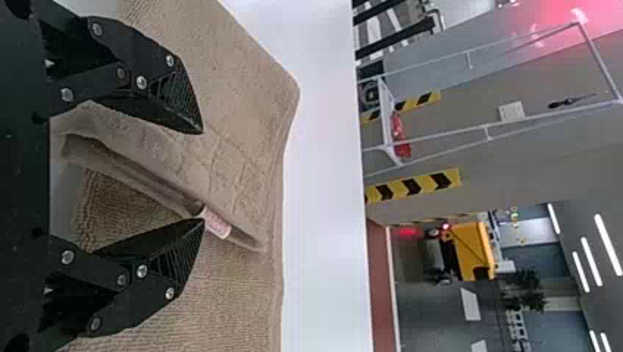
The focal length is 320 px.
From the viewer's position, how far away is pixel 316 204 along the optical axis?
1.246 feet

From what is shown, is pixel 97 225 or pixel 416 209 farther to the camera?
pixel 416 209

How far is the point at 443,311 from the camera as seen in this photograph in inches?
172.10

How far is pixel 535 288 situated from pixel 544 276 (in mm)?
537

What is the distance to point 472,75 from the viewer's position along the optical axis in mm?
2180

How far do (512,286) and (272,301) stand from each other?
14.461 m

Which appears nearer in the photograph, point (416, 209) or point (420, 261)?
point (416, 209)

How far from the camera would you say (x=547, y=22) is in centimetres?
202.8

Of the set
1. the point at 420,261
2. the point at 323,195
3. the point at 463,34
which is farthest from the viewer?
the point at 420,261

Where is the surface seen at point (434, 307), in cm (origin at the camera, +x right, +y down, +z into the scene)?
(150.2, 169.4, 404.2)

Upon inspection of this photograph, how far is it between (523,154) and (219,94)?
78.78 inches

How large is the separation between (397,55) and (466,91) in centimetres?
68.8

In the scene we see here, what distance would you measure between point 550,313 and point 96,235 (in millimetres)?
14587

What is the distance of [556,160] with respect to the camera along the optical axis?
1.744 metres

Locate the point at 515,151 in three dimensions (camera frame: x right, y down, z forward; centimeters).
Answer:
(115.5, -13.3, 184.2)

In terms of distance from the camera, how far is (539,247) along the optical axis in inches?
472.26

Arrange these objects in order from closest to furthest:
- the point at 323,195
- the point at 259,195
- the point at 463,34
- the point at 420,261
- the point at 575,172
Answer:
the point at 259,195 < the point at 323,195 < the point at 575,172 < the point at 463,34 < the point at 420,261

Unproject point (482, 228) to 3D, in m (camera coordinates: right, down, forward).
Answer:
(2.144, 0.691, 4.090)

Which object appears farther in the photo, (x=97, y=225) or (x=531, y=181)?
(x=531, y=181)

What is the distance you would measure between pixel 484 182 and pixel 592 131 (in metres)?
0.595

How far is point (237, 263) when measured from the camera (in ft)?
0.793

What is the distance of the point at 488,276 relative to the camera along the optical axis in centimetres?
399.8

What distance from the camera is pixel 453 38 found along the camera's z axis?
235.2 cm
